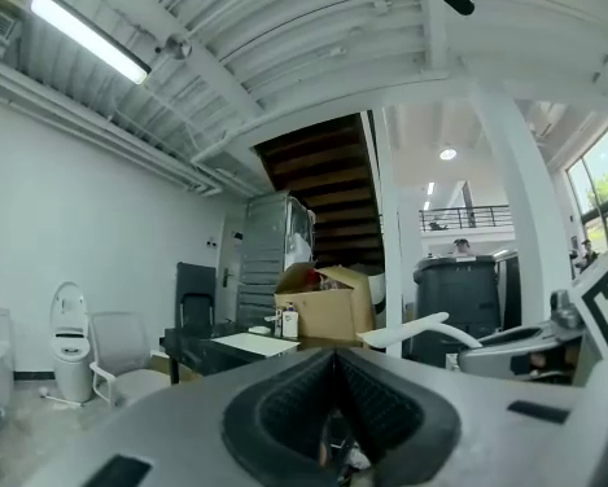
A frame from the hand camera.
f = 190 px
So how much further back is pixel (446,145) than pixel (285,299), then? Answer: 2.16 meters
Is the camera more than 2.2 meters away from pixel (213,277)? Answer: Yes
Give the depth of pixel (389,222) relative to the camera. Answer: 1.21 meters
